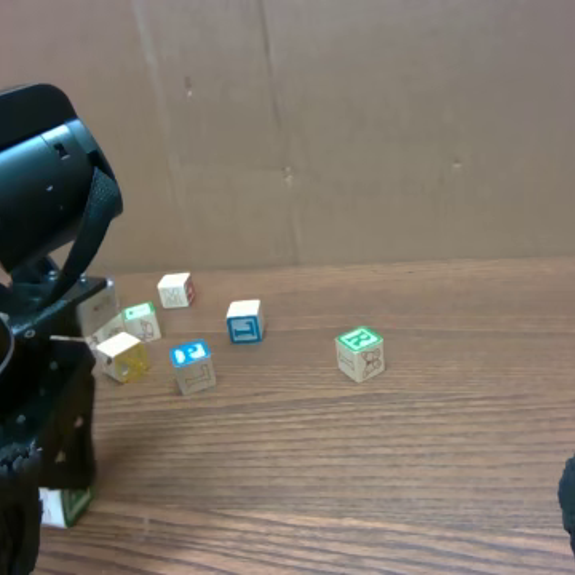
Operator: Is the wooden cube at <122, 353> positioned to the left of the end effector?
Robot: Yes
Operator: Say right or left: where is the blue-faced cube at <246, 325> relative to the gripper jaws in the photo?
Robot: Left
Operator: Assuming the fingertips can cover 20 cm in a straight line, is the green-faced cube at <360, 344> close enough for them to reach?
Robot: No
